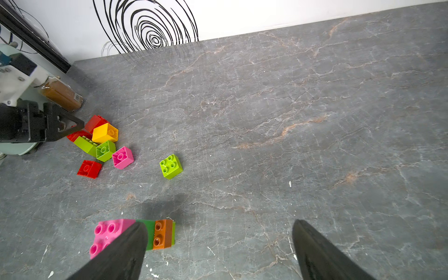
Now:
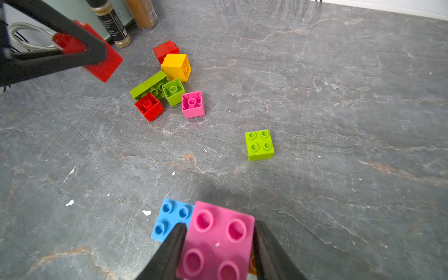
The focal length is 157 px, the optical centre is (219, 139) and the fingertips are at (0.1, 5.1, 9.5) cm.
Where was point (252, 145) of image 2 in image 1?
[163, 169]
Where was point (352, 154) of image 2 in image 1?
[228, 144]
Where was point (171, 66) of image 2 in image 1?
[98, 137]
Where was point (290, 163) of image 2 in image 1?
[194, 168]
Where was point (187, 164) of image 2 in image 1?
[129, 202]
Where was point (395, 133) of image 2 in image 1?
[249, 120]
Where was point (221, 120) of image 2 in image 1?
[147, 159]
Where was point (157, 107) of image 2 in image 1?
[94, 167]
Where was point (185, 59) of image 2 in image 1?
[108, 126]
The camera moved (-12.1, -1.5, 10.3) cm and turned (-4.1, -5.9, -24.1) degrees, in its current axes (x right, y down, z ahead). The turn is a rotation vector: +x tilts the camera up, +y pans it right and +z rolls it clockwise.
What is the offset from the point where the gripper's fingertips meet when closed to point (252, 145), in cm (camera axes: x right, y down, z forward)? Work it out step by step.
Same point in image 1: (163, 169)
Lens distortion: small
Without the rotation = (163, 169) rotated by (4.1, 5.9, 24.1) degrees = (176, 136)
Parallax in x = 176 − 252 = -76 px
Pixels from centre = 176 − 219 = -43 px
Depth = (focal length × move right − pixels from centre × move ahead) / parallax = (157 × (-12.1) − (-43) × 10.3) / (-76) = (-1899.7 − (-442.9)) / (-76) = -1456.8 / (-76) = 19.2 cm
Right of the camera = (x − centre x) × depth / focal length = (252 − 219) × 19.2 / 157 = 4.0 cm
Down from the camera = (y − centre y) × depth / focal length = (145 − 139) × 19.2 / 157 = 0.7 cm
From the fingertips = (right, down, depth) − fingertips = (4.0, 0.7, 19.2) − (0.1, 5.1, 9.5) = (3.9, -4.4, 9.7) cm
Would closing now pinch that exact spot? no
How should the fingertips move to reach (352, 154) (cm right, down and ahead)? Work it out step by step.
Same point in image 1: (228, 144)
Lens distortion: small
Without the rotation = (228, 144) rotated by (4.1, 5.9, 24.1) degrees = (243, 140)
Parallax in x = 243 − 352 = -109 px
Pixels from centre = 243 − 219 = 24 px
Depth = (focal length × move right − pixels from centre × move ahead) / parallax = (157 × (-12.1) − 24 × 10.3) / (-109) = (-1899.7 − 247.2) / (-109) = -2146.9 / (-109) = 19.7 cm
Right of the camera ≈ 16.8 cm
Down from the camera ≈ 1.7 cm
From the fingertips = (right, down, depth) − fingertips = (16.8, 1.7, 19.7) − (0.1, 5.1, 9.5) = (16.7, -3.4, 10.2) cm
Would closing now pinch that exact spot? no
